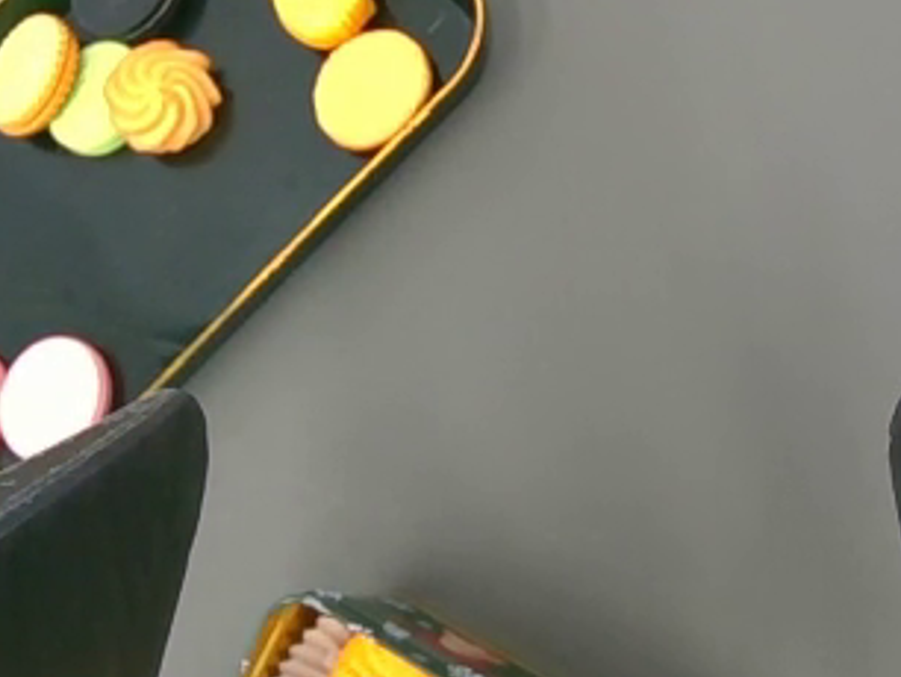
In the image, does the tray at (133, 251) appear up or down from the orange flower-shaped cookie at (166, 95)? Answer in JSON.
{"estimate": "down"}
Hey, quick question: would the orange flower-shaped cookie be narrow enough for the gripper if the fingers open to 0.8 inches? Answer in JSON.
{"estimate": false}
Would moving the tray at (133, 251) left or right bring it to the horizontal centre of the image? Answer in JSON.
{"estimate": "right"}
